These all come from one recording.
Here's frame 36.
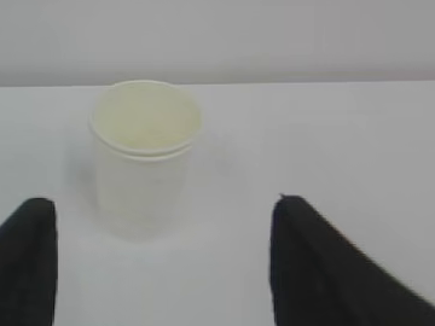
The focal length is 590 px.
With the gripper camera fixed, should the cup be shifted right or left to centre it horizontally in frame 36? right
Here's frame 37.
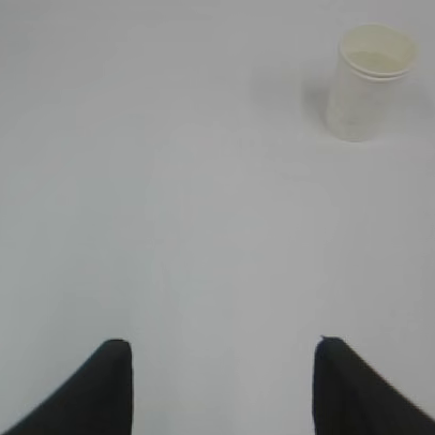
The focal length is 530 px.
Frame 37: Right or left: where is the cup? right
